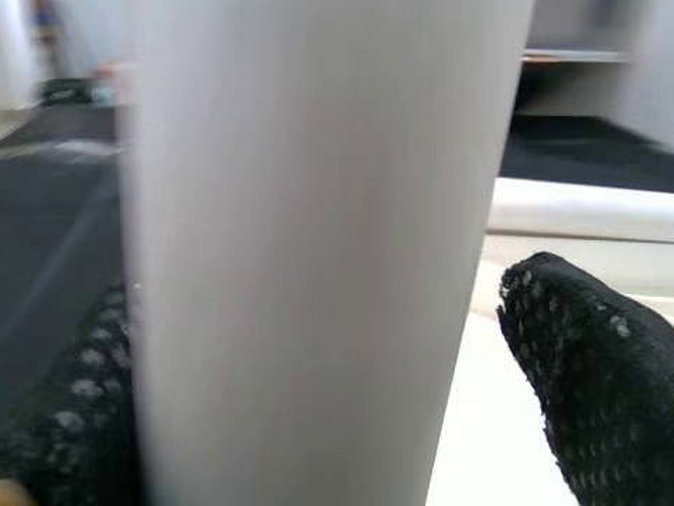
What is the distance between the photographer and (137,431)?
6.5 cm

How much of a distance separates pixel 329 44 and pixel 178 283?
0.03 meters

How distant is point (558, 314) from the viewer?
8.4cm

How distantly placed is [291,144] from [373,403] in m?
0.03

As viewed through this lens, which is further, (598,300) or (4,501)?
(598,300)

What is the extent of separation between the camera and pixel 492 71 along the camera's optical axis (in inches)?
2.22

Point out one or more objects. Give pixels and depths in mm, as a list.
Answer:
- leg (315, 232): 53 mm

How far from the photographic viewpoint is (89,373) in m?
0.06

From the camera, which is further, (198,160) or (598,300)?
(598,300)

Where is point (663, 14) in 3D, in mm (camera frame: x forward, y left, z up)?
(779, -433, 318)

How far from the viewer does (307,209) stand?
0.05 metres

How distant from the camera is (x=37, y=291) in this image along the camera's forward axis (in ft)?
1.09

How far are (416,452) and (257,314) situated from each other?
0.092ft

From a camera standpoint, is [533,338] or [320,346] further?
[533,338]

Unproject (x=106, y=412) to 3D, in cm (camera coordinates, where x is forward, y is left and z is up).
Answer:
(6.1, 2.5, -1.7)

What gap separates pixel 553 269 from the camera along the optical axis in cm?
9.2

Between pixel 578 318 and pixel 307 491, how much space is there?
4.4 centimetres

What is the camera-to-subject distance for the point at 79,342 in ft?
0.22
